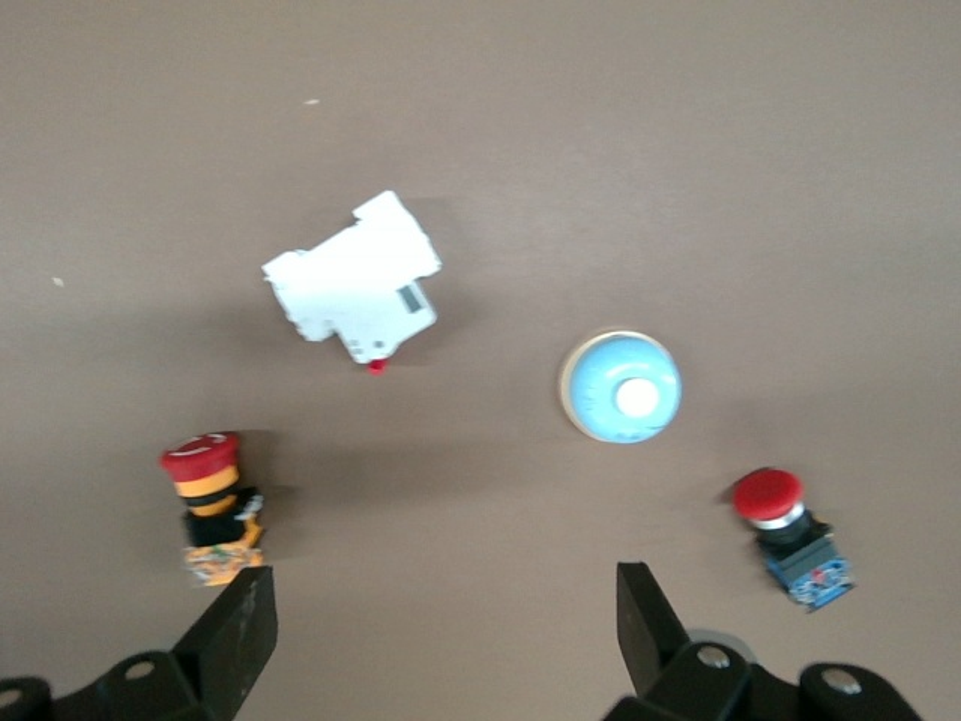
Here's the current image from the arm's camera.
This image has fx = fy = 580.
1. Down or up in the picture: which way must the white circuit breaker go to end up at the red emergency-stop button?
(A) up (B) down
B
2. If the robot picked up the white circuit breaker, would it need to carry it left or right to reach the red emergency-stop button?
(A) left (B) right
A
3. Hey, can you tell me if the white circuit breaker is wider than 52 mm?
(A) No (B) Yes
B
